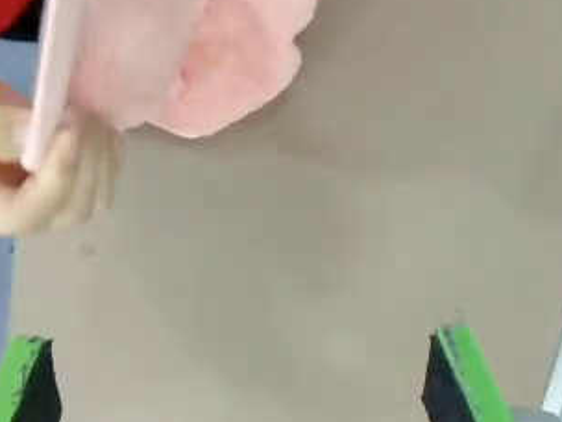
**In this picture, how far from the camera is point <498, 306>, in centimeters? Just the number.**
60.0

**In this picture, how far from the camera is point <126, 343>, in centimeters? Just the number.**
72.3

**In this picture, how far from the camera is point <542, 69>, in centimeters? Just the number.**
56.2

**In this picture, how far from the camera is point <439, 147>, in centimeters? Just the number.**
59.9

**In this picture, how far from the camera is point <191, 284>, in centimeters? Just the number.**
68.9

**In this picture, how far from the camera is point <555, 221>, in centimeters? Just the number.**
57.5

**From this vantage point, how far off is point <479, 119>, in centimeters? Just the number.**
58.4

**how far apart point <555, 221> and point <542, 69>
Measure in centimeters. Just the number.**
13.7

